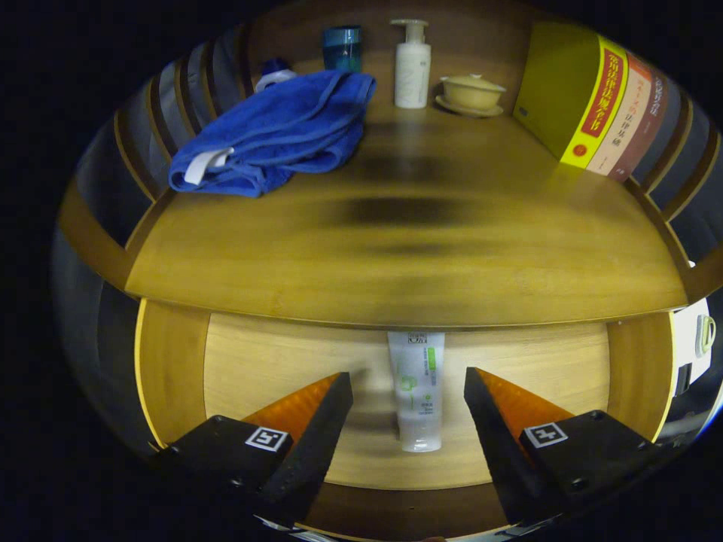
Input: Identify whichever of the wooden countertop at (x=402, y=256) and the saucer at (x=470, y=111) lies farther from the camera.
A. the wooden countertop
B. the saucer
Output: B. the saucer
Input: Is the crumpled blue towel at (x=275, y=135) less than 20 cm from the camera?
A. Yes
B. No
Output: A. Yes
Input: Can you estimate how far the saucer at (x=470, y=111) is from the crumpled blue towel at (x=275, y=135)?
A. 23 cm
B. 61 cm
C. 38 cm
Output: A. 23 cm
